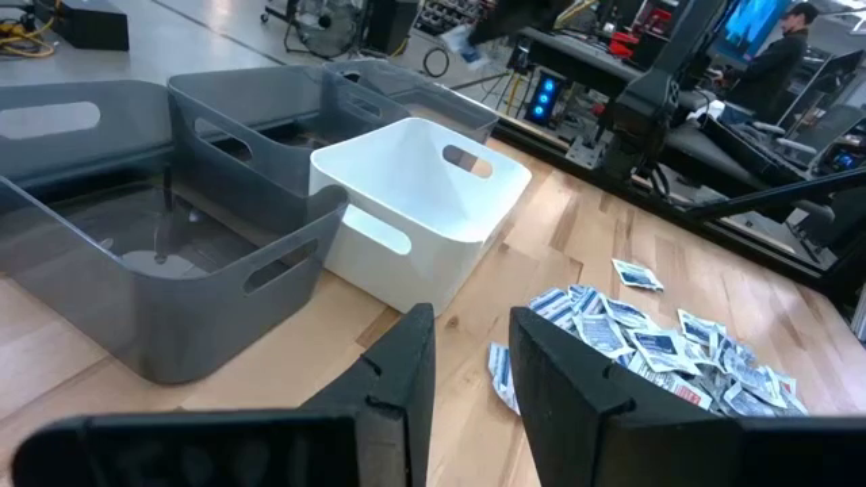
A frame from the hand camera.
hmm, the white bin near (428, 210)... left of my hand or right? -> Left
Camera-to-white bin near (428, 210) range? -> About 477 millimeters
Sideways adjustment for the grey bin near (160, 244)? -> Left by 224 millimeters
Along the line the hand is pointing, how far ahead of the fingertips does the grey bin near (160, 244) lie? -> About 217 millimeters
